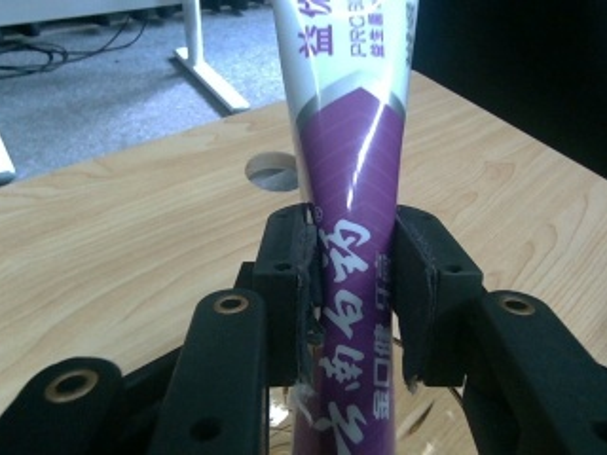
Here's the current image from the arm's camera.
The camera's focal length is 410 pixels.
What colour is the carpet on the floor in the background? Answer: Bluish grey
Which one is more in the foreground, the spot at pixel <516, 228> or the spot at pixel <319, 127>? Answer: the spot at pixel <319, 127>
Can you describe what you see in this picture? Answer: Two black gripper fingers are holding a purple and white tube with Chinese writing on it above a light wood-look table, with a carpeted floor and the leg of a white desk behind.
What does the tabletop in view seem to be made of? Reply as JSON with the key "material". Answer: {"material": "wood or wood-effect laminate"}
Please report the distance between the lens and the spot at pixel <480, 241>. Answer: ~29.6 cm
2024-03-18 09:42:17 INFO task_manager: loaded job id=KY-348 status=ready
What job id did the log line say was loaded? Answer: KY-348
